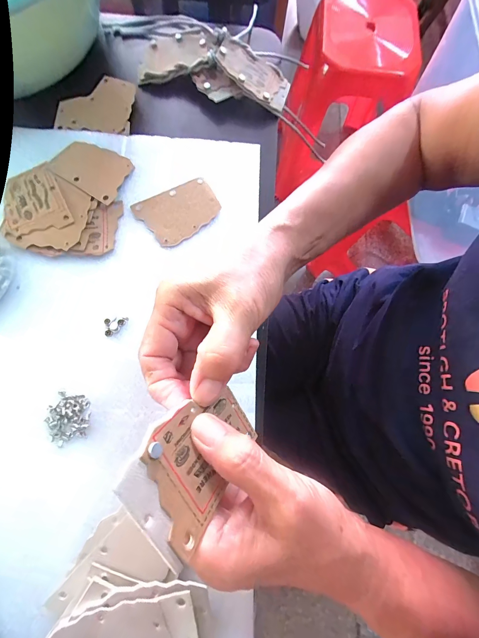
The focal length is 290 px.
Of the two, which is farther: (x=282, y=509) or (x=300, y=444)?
(x=300, y=444)

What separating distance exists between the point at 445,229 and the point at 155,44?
0.583m

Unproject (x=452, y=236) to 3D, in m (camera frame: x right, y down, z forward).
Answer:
(0.434, -0.169, 0.581)

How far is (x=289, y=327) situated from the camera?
415 mm

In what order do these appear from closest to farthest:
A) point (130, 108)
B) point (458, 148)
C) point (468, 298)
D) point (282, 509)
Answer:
point (282, 509) < point (468, 298) < point (458, 148) < point (130, 108)

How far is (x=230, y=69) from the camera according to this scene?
0.998 feet

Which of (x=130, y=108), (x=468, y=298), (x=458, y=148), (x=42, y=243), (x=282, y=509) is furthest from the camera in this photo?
(x=130, y=108)

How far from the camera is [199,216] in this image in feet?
0.907

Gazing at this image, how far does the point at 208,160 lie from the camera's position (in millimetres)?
293

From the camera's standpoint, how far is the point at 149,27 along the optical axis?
13.62 inches

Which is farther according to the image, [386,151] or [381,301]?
[381,301]

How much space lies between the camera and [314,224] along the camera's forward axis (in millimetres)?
219

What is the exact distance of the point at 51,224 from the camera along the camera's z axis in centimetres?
26.4

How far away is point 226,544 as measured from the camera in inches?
5.31

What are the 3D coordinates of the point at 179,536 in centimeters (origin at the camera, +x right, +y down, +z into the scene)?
(-2.7, 9.8, 12.9)

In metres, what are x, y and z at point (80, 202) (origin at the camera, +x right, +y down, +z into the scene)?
(-0.151, -0.110, 0.271)

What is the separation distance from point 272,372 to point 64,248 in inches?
11.36

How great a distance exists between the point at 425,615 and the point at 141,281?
299 mm

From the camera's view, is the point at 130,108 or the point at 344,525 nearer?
the point at 344,525

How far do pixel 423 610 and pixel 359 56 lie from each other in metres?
1.049

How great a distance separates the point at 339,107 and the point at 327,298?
50.90 inches

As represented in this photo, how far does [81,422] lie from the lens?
0.229m

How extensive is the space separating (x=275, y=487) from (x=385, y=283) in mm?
314
